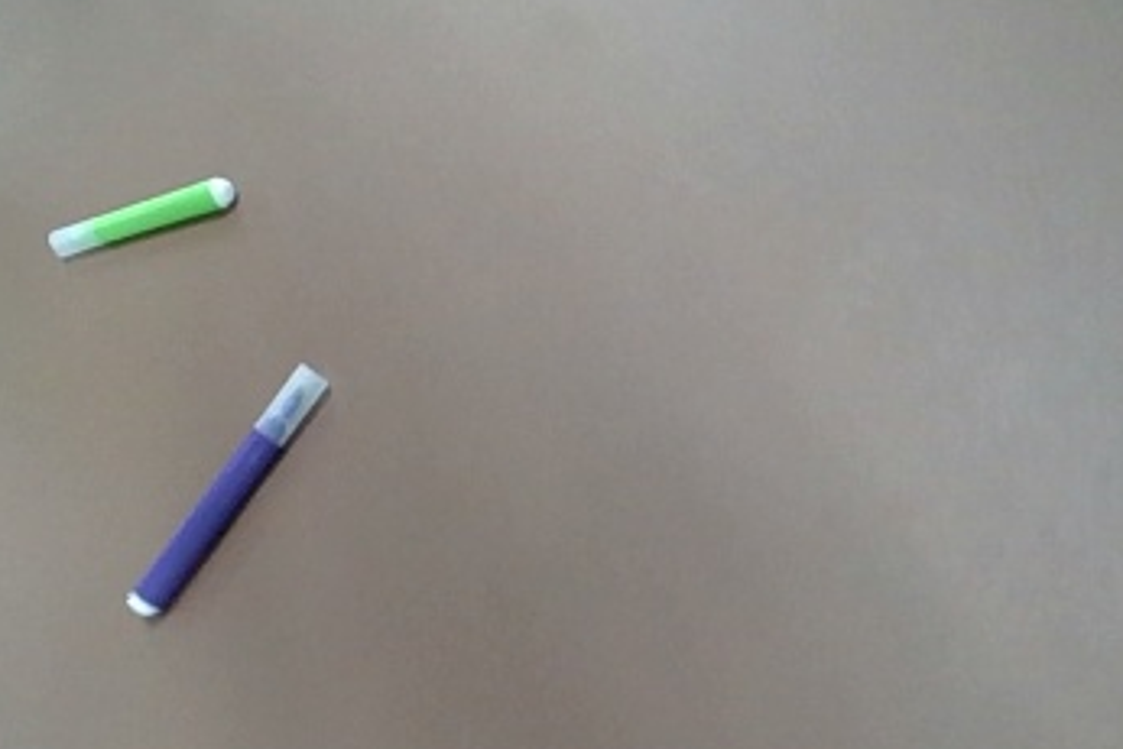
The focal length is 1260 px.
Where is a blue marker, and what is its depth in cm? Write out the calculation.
Location: (303, 390)
Edge pixels: (139, 615), (318, 372)
Size in pixels = √((318 - 139)² + (615 - 372)²) = 302 px
True size ≈ 13.2 cm
Distance = focal length · true size / size in pixels = 1260 · 13.2 / 302 = 55.1 cm
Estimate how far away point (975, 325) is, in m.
0.401
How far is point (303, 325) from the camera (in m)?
0.577
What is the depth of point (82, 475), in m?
0.625
